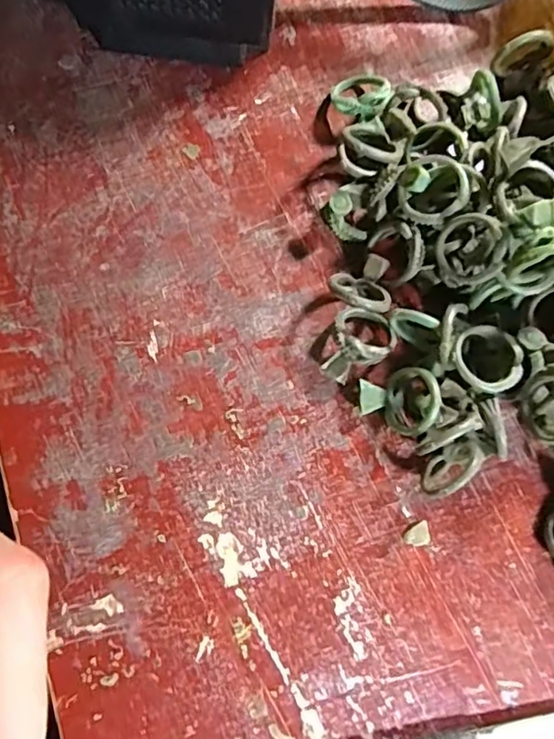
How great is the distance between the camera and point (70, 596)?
186 mm

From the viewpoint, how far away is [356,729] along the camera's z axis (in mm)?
190

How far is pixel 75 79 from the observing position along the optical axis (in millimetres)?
221

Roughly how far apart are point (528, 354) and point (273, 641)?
0.127 metres

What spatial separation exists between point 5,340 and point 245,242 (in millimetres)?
96

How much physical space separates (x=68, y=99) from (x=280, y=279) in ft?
0.375

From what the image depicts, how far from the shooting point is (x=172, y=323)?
0.676 ft

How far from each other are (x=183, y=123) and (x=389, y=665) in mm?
211

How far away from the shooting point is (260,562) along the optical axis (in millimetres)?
195

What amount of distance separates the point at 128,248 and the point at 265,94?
0.284 ft

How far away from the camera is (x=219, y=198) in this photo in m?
0.217

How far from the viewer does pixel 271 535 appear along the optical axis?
7.78 inches

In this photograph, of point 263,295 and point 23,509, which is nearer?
point 23,509

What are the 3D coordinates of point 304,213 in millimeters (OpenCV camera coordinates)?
(10, -62, 220)

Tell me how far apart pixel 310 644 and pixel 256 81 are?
0.213 meters

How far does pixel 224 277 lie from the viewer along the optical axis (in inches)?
8.34

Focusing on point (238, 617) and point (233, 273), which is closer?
point (238, 617)

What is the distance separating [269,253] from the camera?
216 millimetres

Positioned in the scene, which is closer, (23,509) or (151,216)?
(23,509)

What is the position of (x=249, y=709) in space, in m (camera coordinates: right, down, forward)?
(-0.010, 0.108, 0.187)

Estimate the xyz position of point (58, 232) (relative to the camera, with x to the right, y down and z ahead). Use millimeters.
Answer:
(-83, -52, 207)
